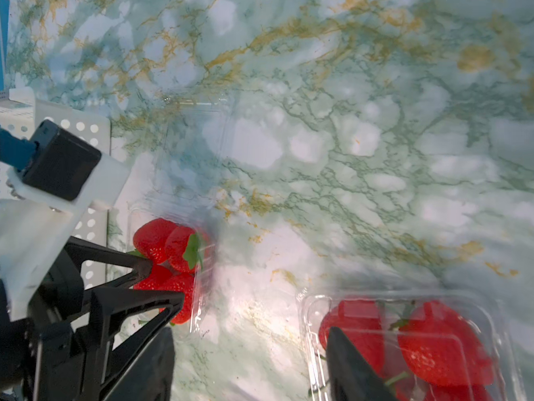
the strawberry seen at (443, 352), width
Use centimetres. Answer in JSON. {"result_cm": 3.6}
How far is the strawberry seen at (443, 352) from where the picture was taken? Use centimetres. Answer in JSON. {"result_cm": 13.7}
